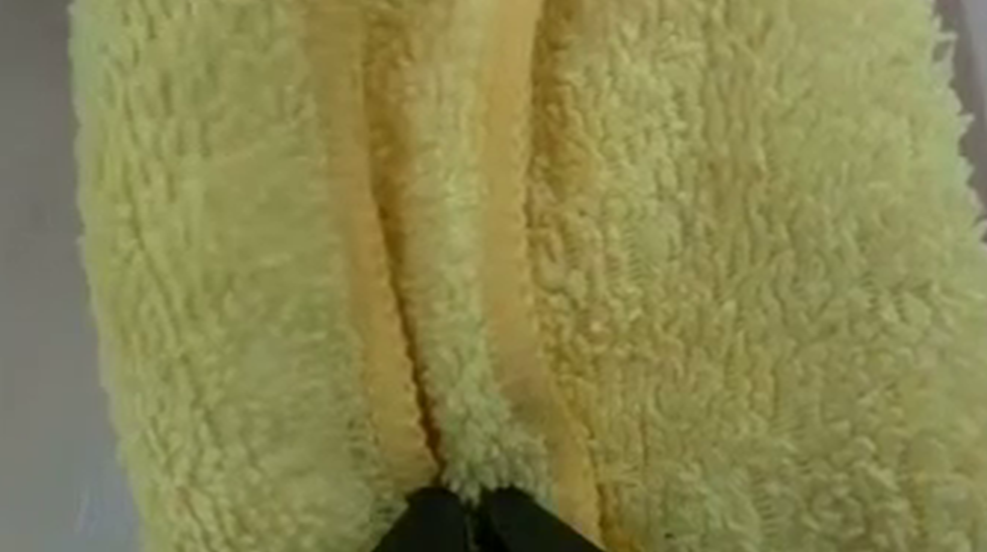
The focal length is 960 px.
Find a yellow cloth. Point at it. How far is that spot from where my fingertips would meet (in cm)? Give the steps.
Where the fingertips would meet: pixel (466, 535), depth: about 11.0 cm
Yellow cloth: pixel (530, 208), depth: about 10.5 cm
Ahead = object depth - fingertip depth = 10.5 - 11.0 = -0.5 cm
Right of the fingertips: about 0.7 cm
Down from the fingertips: about -3.7 cm
Straight-line distance = sqrt(ahead^2 + right^2 + down^2) = sqrt((-0.5)^2 + 0.7^2 + (-3.7)^2) = 3.8 cm
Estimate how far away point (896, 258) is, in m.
0.10
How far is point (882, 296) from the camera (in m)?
0.10
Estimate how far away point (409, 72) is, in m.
0.10
